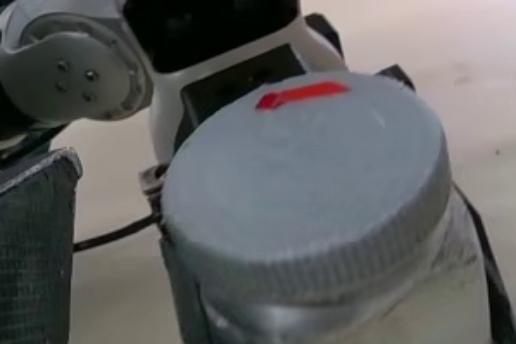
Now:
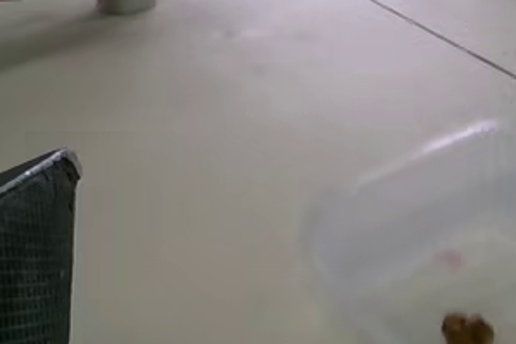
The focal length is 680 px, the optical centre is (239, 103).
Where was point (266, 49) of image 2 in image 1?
[512, 118]
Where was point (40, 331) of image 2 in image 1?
on the gripper
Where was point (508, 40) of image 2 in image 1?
out of view
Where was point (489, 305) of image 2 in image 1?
out of view
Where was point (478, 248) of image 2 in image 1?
out of view
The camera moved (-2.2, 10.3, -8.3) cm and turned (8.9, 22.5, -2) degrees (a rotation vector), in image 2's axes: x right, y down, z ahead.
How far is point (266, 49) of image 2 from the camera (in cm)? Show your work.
Match in image 1: (512, 118)
Lens distortion: small
Corrected for the turn = (512, 118) rotated by (-8.9, -22.5, 2) degrees = (231, 226)
Parallax in y = 226 - 49 = 177 px
Pixels from centre = 226 - 103 = 123 px
Depth = (focal length × move down - pixels from centre × move ahead) / parallax = (680 × 10.3 - 123 × (-8.3)) / 177 = (7004 - (-1020.9)) / 177 = 8024.9 / 177 = 45.3 cm
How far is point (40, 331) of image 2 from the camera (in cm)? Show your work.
Match in image 1: it moves with the camera, so can't triangulate
Estimated depth ≈ 8.0 cm
